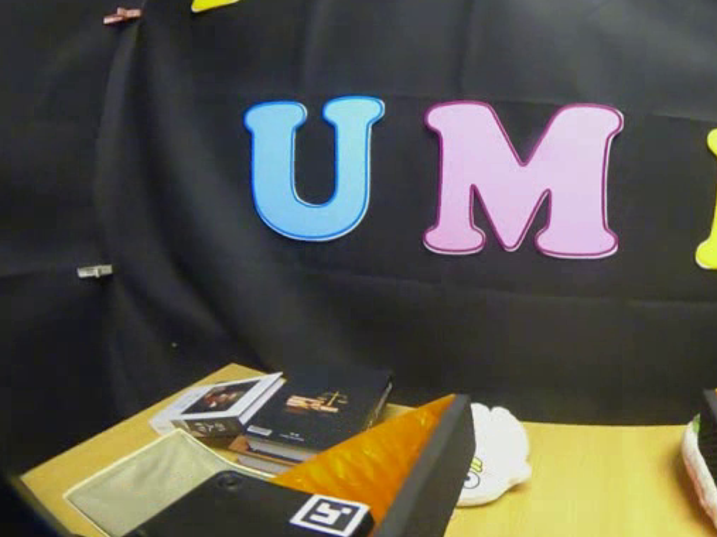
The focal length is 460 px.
- The point at (x=193, y=219) is less than 60 cm from camera, true? Answer in JSON.
- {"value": false}
- I need the actual distance from the point at (x=193, y=219) to the white shoe at (x=495, y=458), not the on-screen one. I need it in cm. Answer in JSON.
- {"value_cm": 93.7}
- How far away does the white shoe at (x=495, y=458) sit from the point where this was shot? I need it in cm. Answer in JSON.
- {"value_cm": 56.3}
- Find the depth of the point at (x=226, y=366). I need it in cm. Answer in JSON.
- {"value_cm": 122.5}
- depth of the point at (x=604, y=198)
I need it in cm. Answer in JSON.
- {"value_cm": 74.3}
- Quick one: depth of the point at (x=369, y=296)? I need it in cm. Answer in JSON.
- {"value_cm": 98.6}
